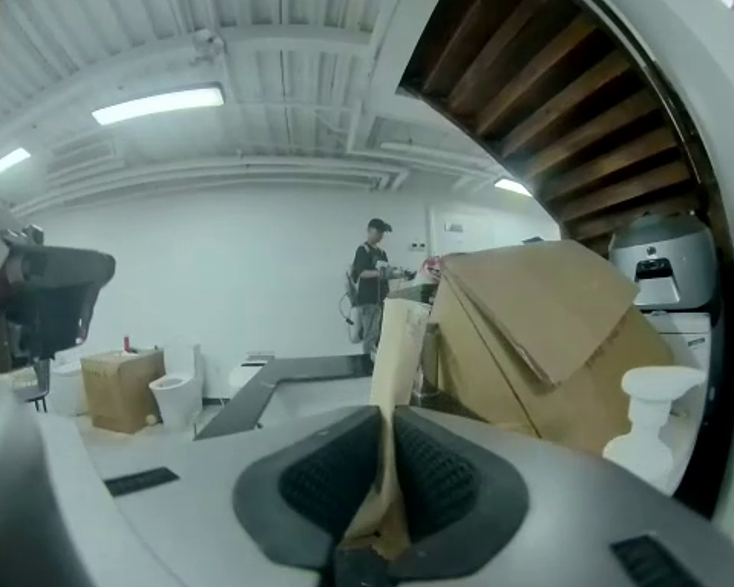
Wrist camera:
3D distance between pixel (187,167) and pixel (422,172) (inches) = 118.0
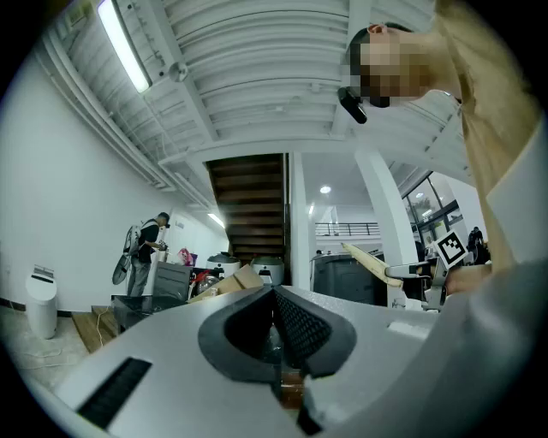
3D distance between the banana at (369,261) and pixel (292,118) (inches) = 73.5
